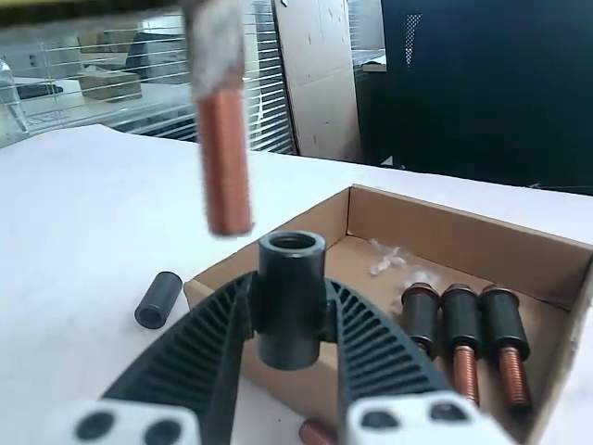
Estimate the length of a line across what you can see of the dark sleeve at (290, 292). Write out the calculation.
Actual size ~ 4.3 cm
Opposite edges: (290, 231), (290, 370)
Size in the image = 370 - 231 = 139 px
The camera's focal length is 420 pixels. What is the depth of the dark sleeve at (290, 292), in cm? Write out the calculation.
Depth = focal length * actual size / size in the image = 420 * 4.3 / 139 = 13.0 cm
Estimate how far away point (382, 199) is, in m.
0.296
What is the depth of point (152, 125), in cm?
97.8
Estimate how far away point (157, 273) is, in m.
0.296
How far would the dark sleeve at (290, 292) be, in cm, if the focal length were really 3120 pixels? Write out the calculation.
Depth = focal length * actual size / size in the image = 3120 * 4.3 / 139 = 96.5 cm
